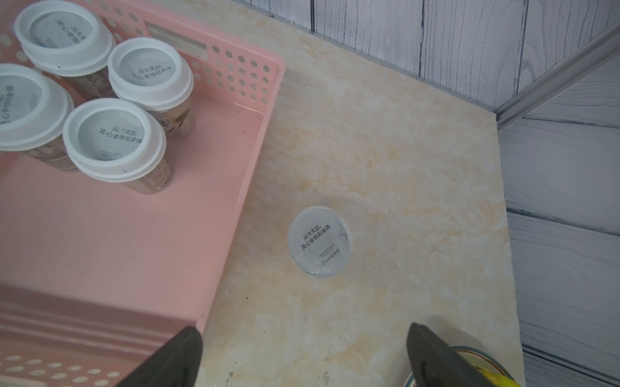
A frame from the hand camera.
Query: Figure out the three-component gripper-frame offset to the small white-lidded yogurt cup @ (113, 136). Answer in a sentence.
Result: The fingertips need to go 16.9 cm left, 5.4 cm up and 12.8 cm forward.
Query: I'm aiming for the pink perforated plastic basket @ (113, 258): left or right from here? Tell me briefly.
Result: The pink perforated plastic basket? left.
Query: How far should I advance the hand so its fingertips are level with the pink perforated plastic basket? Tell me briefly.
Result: About 11.1 cm, forward only.
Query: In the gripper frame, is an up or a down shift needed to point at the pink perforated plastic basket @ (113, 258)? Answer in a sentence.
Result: To aim directly at the pink perforated plastic basket @ (113, 258), the end effector must shift, in its own frame, down.
